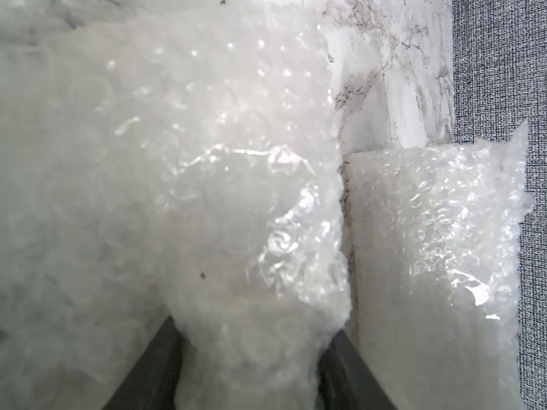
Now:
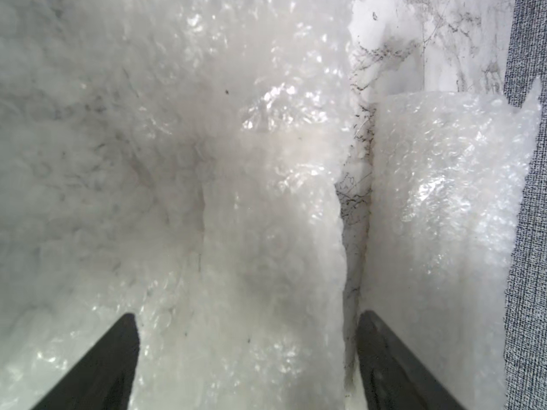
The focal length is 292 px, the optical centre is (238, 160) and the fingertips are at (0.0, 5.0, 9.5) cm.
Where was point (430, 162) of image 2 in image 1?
[422, 234]
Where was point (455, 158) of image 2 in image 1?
[449, 226]
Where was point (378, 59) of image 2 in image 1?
[340, 105]
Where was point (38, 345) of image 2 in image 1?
out of view
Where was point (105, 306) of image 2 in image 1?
out of view
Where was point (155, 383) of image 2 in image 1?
out of view
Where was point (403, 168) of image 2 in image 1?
[391, 243]
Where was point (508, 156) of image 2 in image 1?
[506, 216]
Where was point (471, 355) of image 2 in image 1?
out of view
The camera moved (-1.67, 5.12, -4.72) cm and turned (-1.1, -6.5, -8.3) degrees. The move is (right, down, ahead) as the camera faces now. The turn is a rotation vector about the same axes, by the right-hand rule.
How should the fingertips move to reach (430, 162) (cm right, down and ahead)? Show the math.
Same point in image 1: (422, 234)
Lens distortion: small
With the camera's turn undone = (422, 234) rotated by (1.1, 6.5, 8.3) degrees = (457, 264)
Parallax in y = 264 − 162 = 102 px
Pixels from centre = 264 − 160 = 104 px
Depth = (focal length × move down − pixels from centre × move ahead) / parallax = (292 × 5.12 − 104 × (-4.72)) / 102 = (1495.04 − (-490.88)) / 102 = 1985.92 / 102 = 19.5 cm
Right of the camera = (x − centre x) × depth / focal length = (430 − 238) × 19.5 / 292 = 12.8 cm
Down from the camera = (y − centre y) × depth / focal length = (162 − 160) × 19.5 / 292 = 0.1 cm
From the fingertips = (right, down, depth) − fingertips = (12.8, 0.1, 19.5) − (0.0, 5.0, 9.5) = (12.8, -4.9, 10.0) cm
Between the fingers? no
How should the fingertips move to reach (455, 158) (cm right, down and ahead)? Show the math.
Same point in image 1: (449, 226)
Lens distortion: small
With the camera's turn undone = (449, 226) rotated by (1.1, 6.5, 8.3) degrees = (490, 261)
Parallax in y = 261 − 158 = 103 px
Pixels from centre = 261 − 160 = 101 px
Depth = (focal length × move down − pixels from centre × move ahead) / parallax = (292 × 5.12 − 101 × (-4.72)) / 103 = (1495.04 − (-476.72)) / 103 = 1971.76 / 103 = 19.1 cm
Right of the camera = (x − centre x) × depth / focal length = (455 − 238) × 19.1 / 292 = 14.2 cm
Down from the camera = (y − centre y) × depth / focal length = (158 − 160) × 19.1 / 292 = -0.1 cm
From the fingertips = (right, down, depth) − fingertips = (14.2, -0.1, 19.1) − (0.0, 5.0, 9.5) = (14.2, -5.1, 9.6) cm
Between the fingers? no
